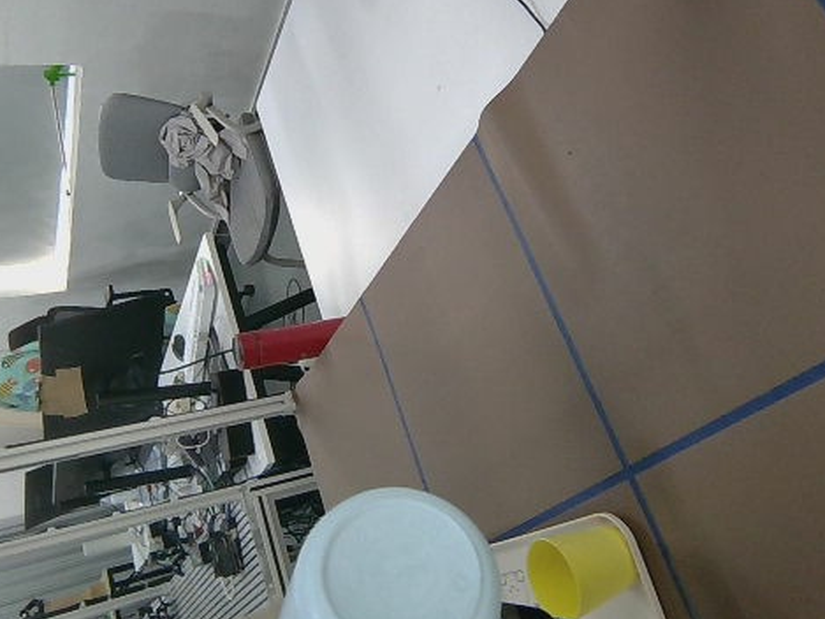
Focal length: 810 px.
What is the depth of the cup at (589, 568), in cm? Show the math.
Real span: about 9.9 cm
Opposite edges: (531, 586), (632, 556)
Span in the image = sqrt((632 - 531)^2 + (586 - 556)^2) = 105 px
Distance from the camera = focal length * real span / span in the image = 810 * 9.9 / 105 = 76.4 cm
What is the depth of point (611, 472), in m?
0.790
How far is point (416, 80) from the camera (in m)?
1.243
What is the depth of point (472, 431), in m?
1.003
